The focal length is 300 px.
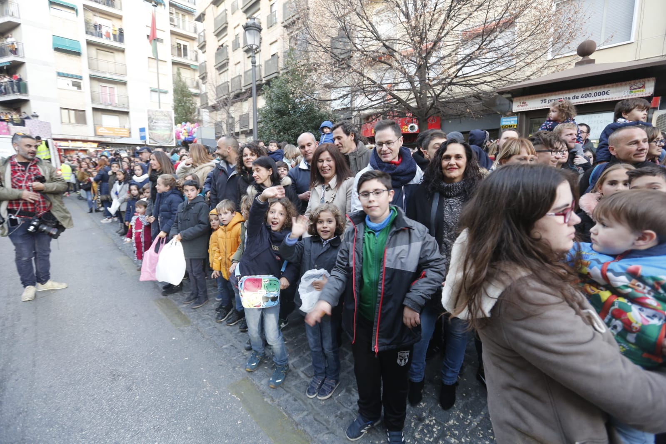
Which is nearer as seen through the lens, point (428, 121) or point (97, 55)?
point (428, 121)

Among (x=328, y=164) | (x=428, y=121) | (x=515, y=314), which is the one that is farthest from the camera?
(x=428, y=121)

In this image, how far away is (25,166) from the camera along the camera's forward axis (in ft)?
14.9

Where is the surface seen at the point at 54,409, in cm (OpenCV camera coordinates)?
(-233, 157, 255)

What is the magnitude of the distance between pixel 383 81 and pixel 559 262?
990 cm

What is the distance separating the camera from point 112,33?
29016 mm

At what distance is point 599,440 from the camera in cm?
98

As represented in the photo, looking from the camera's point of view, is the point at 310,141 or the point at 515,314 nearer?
the point at 515,314

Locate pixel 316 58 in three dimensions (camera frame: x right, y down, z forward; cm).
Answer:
(-49, -496, 926)

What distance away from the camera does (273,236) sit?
312cm

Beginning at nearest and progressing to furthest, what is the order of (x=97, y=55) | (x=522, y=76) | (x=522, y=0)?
(x=522, y=0) → (x=522, y=76) → (x=97, y=55)

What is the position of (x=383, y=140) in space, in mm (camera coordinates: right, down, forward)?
(485, -782, 2912)

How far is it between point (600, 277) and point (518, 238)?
1.43 ft

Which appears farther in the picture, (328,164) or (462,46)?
(462,46)

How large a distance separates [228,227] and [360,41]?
727 cm

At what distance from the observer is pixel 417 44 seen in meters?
7.34

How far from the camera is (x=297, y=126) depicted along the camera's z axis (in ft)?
39.7

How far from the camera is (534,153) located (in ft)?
9.53

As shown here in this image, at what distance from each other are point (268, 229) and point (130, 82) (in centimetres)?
3541

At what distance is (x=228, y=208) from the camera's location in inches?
151

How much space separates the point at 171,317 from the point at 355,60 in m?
7.78

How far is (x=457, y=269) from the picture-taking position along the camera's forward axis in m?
1.26

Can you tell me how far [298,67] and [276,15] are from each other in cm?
1280
